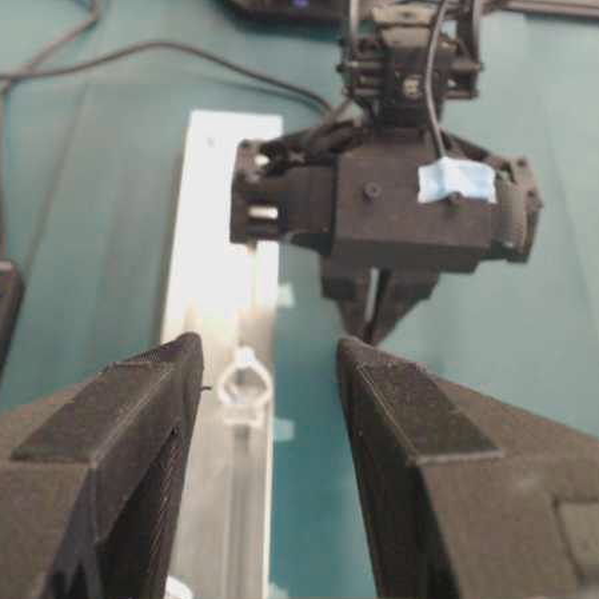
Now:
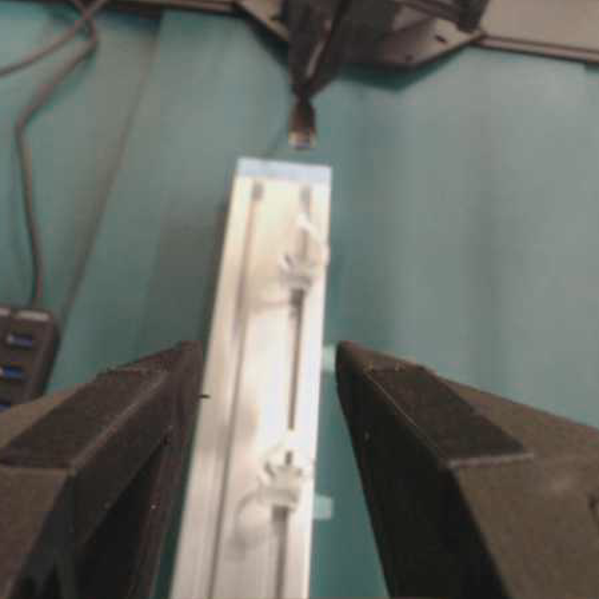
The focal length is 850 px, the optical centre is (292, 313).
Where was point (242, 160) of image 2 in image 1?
[195, 113]
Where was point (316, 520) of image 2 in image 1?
[277, 442]
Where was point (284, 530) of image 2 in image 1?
[246, 452]
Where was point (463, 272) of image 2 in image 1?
hidden
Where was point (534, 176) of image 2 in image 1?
[478, 120]
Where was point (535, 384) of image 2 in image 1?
[483, 310]
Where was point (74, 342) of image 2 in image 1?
[38, 290]
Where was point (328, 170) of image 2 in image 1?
[279, 119]
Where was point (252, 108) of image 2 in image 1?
[204, 67]
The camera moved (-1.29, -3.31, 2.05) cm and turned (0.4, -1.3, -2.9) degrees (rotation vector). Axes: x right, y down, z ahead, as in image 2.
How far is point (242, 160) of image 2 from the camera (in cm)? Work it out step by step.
Match in image 1: (195, 113)
Lens distortion: small
Corrected for the turn = (195, 113) rotated by (-0.4, 1.3, 2.9) degrees = (225, 116)
Disparity in y = 116 - 160 = -44 px
Pixels from centre = 116 - 313 = -197 px
Depth = (focal length · move down - pixels from centre · move ahead) / disparity = (850 · (-3.31) - (-197) · 2.05) / (-44) = (-2813.5 - (-403.85)) / (-44) = -2409.65 / (-44) = 54.8 cm
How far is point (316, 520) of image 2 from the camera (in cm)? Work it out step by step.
Match in image 1: (277, 442)
Lens distortion: small
Corrected for the turn = (277, 442) rotated by (-0.4, 1.3, 2.9) degrees = (290, 448)
Disparity in y = 448 - 520 = -72 px
Pixels from centre = 448 - 313 = 135 px
Depth = (focal length · move down - pixels from centre · move ahead) / disparity = (850 · (-3.31) - 135 · 2.05) / (-72) = (-2813.5 - 276.75) / (-72) = -3090.25 / (-72) = 42.9 cm
